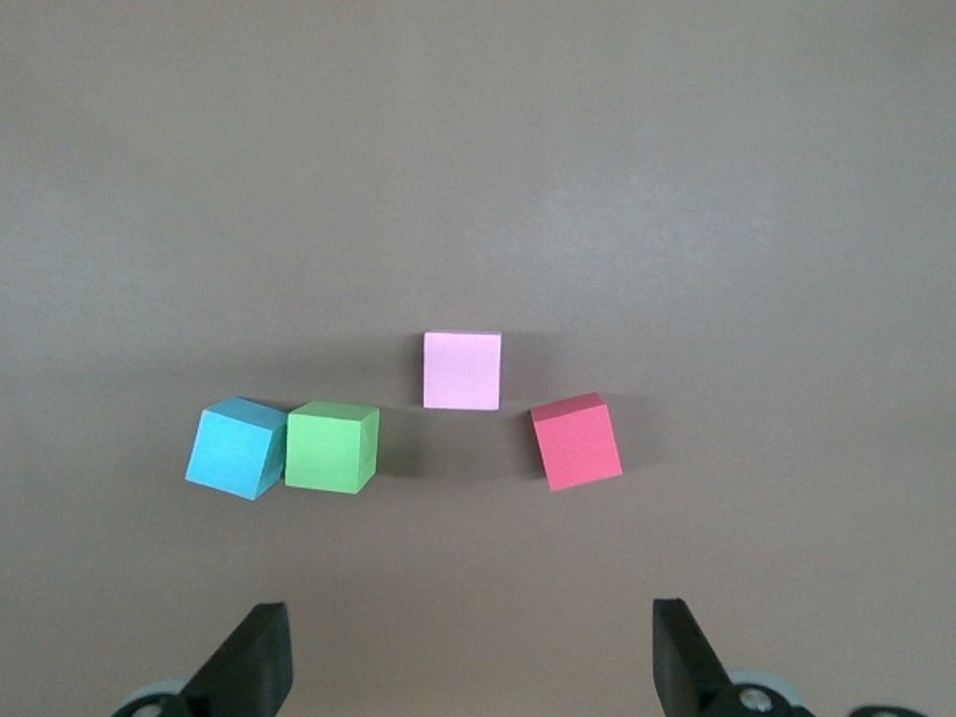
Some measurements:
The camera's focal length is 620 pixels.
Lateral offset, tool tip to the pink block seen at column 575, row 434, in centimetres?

6 centimetres right to line up with the pink block seen at column 575, row 434.

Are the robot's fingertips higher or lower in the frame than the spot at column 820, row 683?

In the frame, the robot's fingertips appear higher than the spot at column 820, row 683.

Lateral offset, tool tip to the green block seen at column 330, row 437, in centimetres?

13 centimetres left to line up with the green block seen at column 330, row 437.

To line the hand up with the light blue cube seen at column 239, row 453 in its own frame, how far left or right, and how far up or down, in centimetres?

To center the light blue cube seen at column 239, row 453 on the tool axis, the gripper moves 21 centimetres left and 3 centimetres down.

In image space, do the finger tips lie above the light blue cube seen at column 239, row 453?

Nope.

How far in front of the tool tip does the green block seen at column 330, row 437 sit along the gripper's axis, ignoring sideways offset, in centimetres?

Around 33 centimetres to go.

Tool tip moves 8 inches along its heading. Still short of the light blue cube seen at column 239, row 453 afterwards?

yep

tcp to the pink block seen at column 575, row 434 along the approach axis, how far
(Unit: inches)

13 inches from the fingertips.

